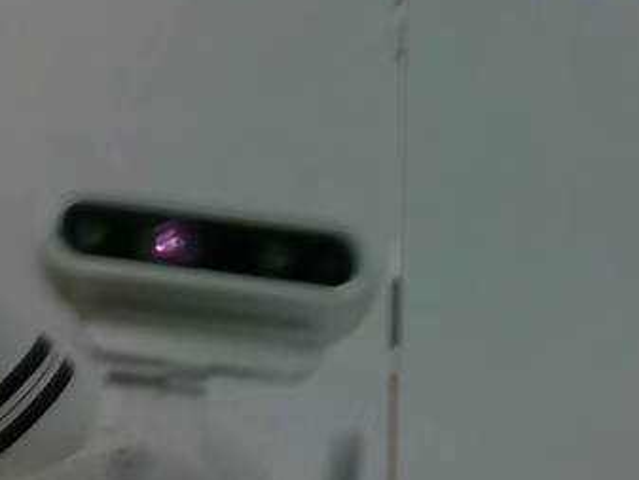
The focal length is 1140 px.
Input: what is distance of the spot at column 565, row 422 to the camera
(Unit: centimeters)
Output: approx. 75.0 cm
Input: what is distance of the spot at column 607, row 312 to the camera
(Unit: centimeters)
Output: approx. 73.4 cm
Input: what is distance of the spot at column 344, row 95 to the camera
(Unit: centimeters)
Output: approx. 71.5 cm
Input: what is distance of the spot at column 346, row 137 to the camera
(Unit: centimeters)
Output: approx. 72.0 cm
